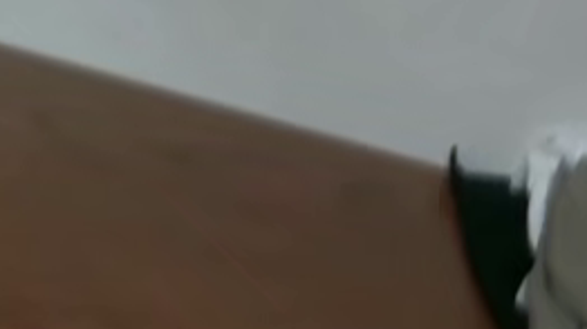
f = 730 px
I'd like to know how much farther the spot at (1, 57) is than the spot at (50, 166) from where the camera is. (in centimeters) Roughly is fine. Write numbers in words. thirteen centimetres
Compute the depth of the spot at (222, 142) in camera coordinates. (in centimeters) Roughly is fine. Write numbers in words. fifty-eight centimetres
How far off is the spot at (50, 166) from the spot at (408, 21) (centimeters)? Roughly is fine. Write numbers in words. twenty-nine centimetres
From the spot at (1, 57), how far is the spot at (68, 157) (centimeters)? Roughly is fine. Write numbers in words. eighteen centimetres
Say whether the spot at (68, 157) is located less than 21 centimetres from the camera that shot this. no
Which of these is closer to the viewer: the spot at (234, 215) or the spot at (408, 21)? the spot at (234, 215)
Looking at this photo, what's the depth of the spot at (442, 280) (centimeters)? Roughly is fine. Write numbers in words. forty-eight centimetres
